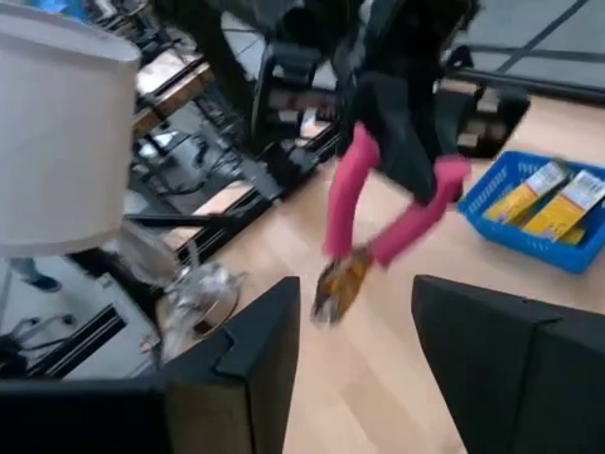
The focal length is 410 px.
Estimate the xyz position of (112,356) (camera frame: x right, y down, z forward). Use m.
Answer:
(-0.337, 0.230, 0.747)

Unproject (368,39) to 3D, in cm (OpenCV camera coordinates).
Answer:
(4.3, -12.2, 26.4)

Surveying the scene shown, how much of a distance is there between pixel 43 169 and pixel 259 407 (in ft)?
1.419

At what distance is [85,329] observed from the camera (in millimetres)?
815

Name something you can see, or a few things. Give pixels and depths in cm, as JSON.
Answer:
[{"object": "blue tray", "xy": [567, 254], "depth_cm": 40.0}]

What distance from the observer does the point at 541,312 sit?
0.067 meters

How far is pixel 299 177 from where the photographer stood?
2.647 ft

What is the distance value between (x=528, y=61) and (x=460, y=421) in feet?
9.536

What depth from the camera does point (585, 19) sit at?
240.6 centimetres

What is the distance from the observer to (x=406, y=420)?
0.414 m

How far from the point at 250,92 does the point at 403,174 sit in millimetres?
469

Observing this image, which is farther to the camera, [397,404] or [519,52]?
[519,52]

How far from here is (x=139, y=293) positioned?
0.745 meters

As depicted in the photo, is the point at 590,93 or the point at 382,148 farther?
the point at 590,93

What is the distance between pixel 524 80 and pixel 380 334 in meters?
0.498

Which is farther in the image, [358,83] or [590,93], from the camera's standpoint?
[590,93]

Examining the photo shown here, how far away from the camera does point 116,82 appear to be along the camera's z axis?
444 millimetres

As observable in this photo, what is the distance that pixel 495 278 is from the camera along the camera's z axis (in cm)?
46.9
